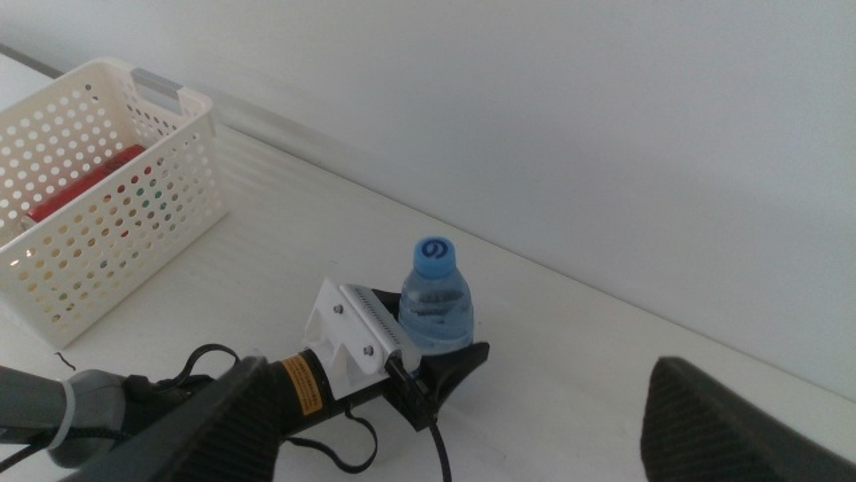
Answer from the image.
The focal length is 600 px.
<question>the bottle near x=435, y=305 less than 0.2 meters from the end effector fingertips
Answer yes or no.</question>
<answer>no</answer>
